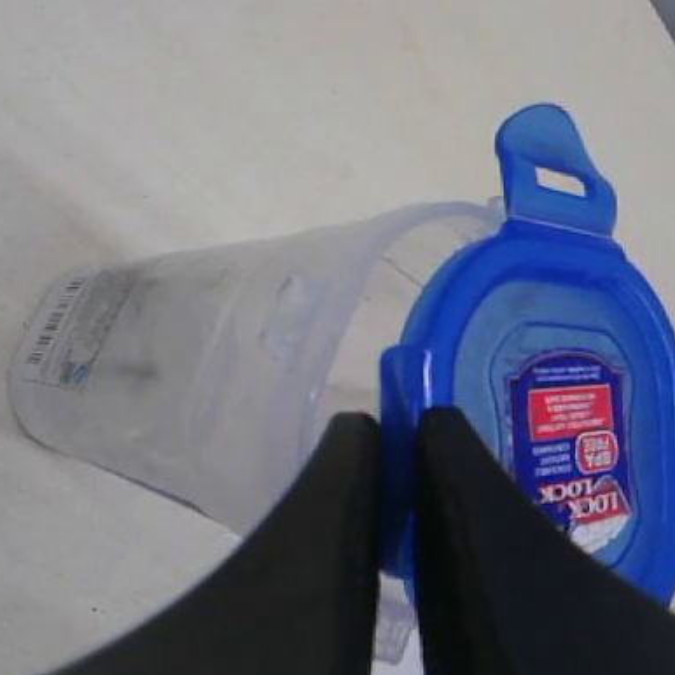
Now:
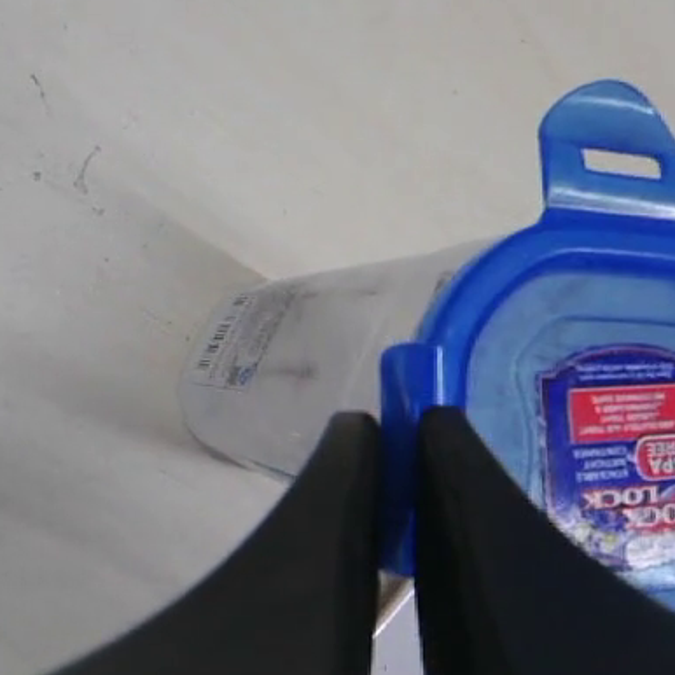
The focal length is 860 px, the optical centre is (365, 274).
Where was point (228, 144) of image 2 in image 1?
[87, 117]
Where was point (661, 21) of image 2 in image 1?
[535, 43]
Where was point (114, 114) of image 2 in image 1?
out of view
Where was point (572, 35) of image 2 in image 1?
[451, 46]
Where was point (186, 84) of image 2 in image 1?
[44, 48]
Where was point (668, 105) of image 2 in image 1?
hidden
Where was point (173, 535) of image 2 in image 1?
out of view
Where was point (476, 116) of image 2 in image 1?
[352, 115]
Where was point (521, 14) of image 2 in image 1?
[404, 19]
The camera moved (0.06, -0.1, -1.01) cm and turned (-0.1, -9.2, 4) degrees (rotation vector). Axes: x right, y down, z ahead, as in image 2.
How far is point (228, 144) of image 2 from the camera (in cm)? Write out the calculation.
In image 1: (87, 117)
Lens distortion: small
Corrected for the turn = (87, 117) rotated by (0.1, 9.2, -4) degrees = (223, 136)
Shift in y = 136 − 144 = -8 px, too small to triangulate
Estimated depth ≈ 32.1 cm
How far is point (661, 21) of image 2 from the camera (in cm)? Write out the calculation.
In image 1: (535, 43)
Lens distortion: small
Corrected for the turn = (535, 43) rotated by (0.1, 9.2, -4) degrees = (667, 14)
Shift in y = 14 − 21 = -7 px, too small to triangulate
Estimated depth ≈ 45.1 cm
